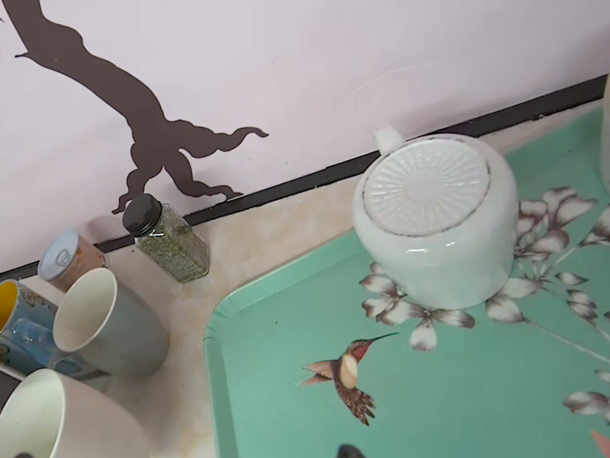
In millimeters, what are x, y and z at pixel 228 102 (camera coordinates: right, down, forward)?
(-86, -128, 457)

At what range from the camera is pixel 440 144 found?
1.038 ft

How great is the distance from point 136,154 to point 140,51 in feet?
0.434

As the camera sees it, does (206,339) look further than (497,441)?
Yes

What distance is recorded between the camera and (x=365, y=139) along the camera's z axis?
0.485 m

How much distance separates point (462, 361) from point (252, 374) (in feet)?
0.523

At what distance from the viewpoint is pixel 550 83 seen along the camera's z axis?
0.448m

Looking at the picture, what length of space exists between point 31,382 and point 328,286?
25.7 cm

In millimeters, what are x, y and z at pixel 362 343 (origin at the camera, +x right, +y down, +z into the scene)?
(39, 83, 358)

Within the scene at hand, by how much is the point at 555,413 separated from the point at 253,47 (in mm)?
345

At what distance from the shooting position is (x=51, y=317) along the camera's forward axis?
1.372 ft

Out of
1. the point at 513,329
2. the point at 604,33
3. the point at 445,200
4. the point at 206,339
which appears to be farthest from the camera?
the point at 604,33

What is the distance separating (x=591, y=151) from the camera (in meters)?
0.381

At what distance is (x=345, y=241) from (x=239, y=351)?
0.134 meters

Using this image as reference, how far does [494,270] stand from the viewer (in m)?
0.314

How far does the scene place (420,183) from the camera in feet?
1.008

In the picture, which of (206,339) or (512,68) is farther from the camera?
(512,68)

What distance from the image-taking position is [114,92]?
43.5 cm

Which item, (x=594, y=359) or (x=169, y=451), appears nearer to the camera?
(x=594, y=359)

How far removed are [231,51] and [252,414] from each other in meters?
0.315

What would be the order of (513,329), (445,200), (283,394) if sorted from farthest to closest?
(283,394)
(513,329)
(445,200)

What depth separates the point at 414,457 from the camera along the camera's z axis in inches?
12.03

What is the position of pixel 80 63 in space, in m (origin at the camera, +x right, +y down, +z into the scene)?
(-0.235, -0.166, 0.405)
